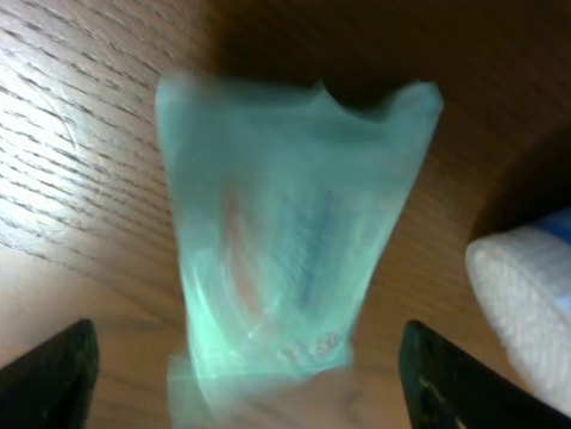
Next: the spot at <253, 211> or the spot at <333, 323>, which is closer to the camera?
spot at <253, 211>
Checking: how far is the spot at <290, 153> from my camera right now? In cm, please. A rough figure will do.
13
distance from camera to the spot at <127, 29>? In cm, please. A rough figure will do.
10
